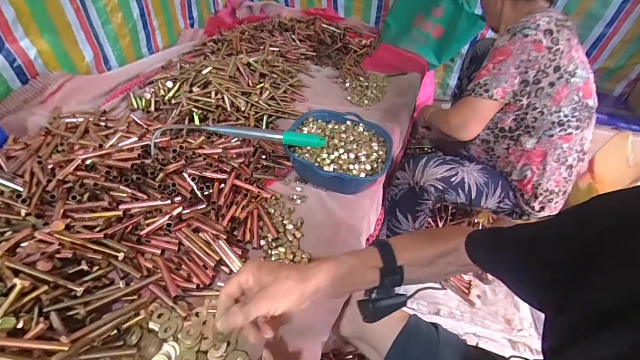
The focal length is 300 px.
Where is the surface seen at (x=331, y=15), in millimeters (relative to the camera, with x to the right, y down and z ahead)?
(52, -738, 1350)

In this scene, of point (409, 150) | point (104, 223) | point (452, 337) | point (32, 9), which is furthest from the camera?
point (409, 150)

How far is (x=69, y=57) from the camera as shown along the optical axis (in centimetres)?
87.5

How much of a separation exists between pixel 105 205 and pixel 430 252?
21.22 inches

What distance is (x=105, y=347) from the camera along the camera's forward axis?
38.3cm

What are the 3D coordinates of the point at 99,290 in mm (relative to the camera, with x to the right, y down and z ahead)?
(-333, 166, 453)

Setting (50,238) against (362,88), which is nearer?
(50,238)

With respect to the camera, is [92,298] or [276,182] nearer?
[92,298]

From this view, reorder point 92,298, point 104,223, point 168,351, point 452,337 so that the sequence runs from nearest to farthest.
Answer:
point 168,351 → point 92,298 → point 104,223 → point 452,337

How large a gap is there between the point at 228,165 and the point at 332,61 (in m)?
0.722

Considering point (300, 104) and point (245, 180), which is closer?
point (245, 180)

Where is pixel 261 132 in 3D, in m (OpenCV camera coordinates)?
(-0.116, -0.094, 0.600)

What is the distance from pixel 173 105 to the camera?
0.791 meters

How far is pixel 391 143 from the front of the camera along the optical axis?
0.650 meters

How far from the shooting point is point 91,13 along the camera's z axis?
2.930ft

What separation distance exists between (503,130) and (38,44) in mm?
1250

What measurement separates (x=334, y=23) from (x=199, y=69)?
757 millimetres

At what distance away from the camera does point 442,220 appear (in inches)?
41.90

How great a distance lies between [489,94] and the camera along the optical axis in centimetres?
72.4

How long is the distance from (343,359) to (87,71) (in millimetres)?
1139

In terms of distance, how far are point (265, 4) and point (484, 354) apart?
1.488 m

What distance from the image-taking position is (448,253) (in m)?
0.412

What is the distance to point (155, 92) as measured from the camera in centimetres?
82.5
